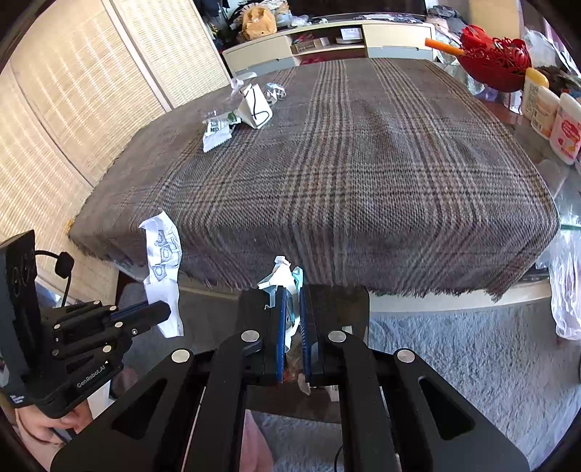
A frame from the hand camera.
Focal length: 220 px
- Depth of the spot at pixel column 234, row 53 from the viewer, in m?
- The range from the camera to the spot at pixel column 234, row 53 is 1.168 meters.
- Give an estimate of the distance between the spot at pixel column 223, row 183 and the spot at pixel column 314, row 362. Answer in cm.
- The straight-line distance between the spot at pixel column 223, row 183 and the spot at pixel column 314, row 362 is 21.9 centimeters.
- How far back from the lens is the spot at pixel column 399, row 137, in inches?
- The spot at pixel column 399, row 137 has a depth from the camera of 7.9 inches.
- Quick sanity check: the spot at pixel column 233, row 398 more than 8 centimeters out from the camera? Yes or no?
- no
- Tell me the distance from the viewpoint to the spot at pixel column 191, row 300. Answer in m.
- In camera coordinates, the spot at pixel column 191, row 300 has a depth of 0.629 meters.
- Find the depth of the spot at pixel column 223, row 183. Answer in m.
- Looking through the camera, the spot at pixel column 223, row 183 is about 0.239 meters away.
